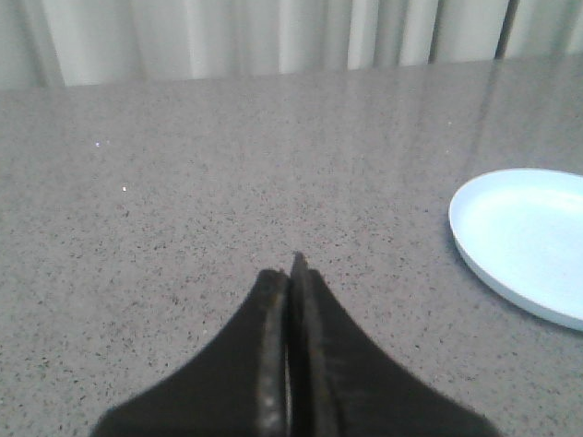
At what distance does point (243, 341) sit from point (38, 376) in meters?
0.26

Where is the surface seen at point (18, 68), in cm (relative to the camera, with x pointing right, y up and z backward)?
(-38.6, 21.3, -63.8)

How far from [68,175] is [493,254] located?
1.326 feet

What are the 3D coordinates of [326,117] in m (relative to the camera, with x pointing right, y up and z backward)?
(0.043, 0.127, -0.563)

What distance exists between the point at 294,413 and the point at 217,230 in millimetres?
304

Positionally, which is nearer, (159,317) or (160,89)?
(159,317)

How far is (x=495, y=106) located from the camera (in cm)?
58.2

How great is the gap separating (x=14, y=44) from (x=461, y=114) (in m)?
0.61

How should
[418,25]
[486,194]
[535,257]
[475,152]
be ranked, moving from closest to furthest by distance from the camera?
[535,257]
[486,194]
[475,152]
[418,25]

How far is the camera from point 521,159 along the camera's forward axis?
0.48m

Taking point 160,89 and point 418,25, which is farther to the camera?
point 418,25

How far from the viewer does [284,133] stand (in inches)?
20.89

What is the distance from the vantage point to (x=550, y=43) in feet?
2.46

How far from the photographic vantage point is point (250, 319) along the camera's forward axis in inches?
3.49

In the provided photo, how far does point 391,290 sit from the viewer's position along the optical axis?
0.33 m

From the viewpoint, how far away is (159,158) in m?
0.49

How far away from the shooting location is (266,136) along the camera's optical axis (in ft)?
1.72

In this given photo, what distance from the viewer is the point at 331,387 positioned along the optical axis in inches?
2.63

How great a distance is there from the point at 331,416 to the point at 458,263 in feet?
1.03

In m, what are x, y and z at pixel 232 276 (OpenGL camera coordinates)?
(-0.045, -0.044, -0.346)

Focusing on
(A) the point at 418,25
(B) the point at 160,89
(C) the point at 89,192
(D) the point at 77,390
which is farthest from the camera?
(A) the point at 418,25

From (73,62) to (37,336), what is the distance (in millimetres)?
464

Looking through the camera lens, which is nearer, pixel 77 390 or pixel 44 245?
pixel 77 390
